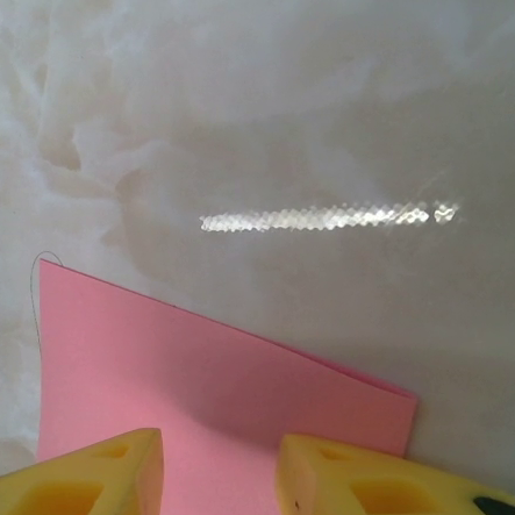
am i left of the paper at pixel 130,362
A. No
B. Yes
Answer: A
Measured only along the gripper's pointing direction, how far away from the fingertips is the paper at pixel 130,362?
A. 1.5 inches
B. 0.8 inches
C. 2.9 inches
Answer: B
